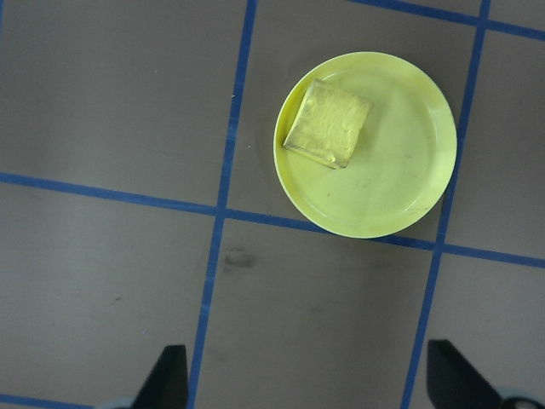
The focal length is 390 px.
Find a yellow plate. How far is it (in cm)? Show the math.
Position in the image: (398, 172)
Edges: (364, 52), (364, 237)
Size in the image = 237 - 52 = 185 px
Real size ≈ 18.4 cm
Distance from the camera = focal length · real size / size in the image = 390 · 18.4 / 185 = 38.8 cm
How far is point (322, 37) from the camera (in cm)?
39.5
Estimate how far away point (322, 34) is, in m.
0.39
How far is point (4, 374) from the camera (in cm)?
41.6
